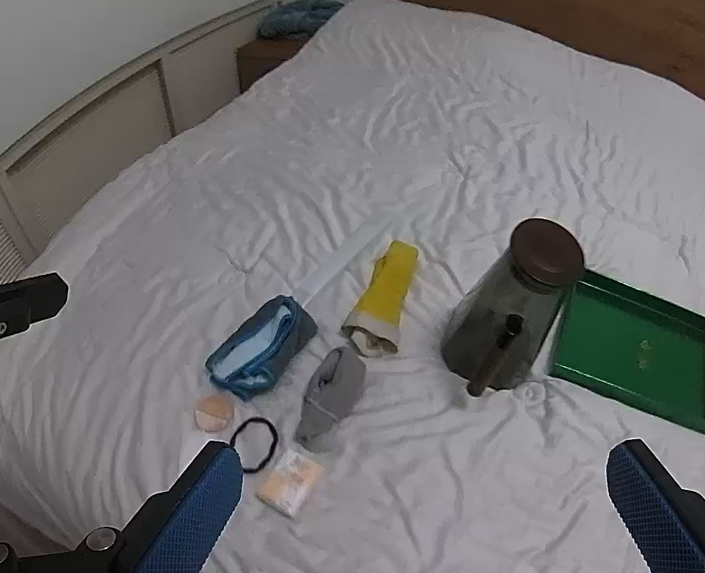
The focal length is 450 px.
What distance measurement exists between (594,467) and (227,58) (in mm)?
1953

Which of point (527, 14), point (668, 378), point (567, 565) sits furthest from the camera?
point (527, 14)

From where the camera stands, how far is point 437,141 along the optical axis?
115.9cm

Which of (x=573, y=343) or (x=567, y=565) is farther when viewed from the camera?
(x=573, y=343)

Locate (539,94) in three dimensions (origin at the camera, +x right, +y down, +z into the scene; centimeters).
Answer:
(60.7, -66.4, 132.7)

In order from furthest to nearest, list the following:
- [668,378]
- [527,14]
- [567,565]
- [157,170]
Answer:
[527,14] > [157,170] > [668,378] > [567,565]

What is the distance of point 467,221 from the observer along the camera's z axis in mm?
916

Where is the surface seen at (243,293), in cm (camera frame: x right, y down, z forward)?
(-19.8, 1.1, 79.8)

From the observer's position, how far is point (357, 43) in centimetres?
152.0

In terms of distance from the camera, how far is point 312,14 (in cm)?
191.6

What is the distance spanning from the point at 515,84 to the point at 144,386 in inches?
55.66

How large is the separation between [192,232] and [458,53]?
45.49 inches

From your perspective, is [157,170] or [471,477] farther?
[157,170]

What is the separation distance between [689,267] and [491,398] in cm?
66.7

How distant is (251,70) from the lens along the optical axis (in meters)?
1.857

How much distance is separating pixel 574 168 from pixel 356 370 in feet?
2.847

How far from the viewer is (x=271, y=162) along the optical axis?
3.555 ft

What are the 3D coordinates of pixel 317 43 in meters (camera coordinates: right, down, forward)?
(-0.164, -0.924, 1.539)

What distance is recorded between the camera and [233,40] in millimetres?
1709

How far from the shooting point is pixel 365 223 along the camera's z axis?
91.4cm

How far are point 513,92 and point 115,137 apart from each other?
4.591 feet

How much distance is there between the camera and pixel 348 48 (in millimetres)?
1506
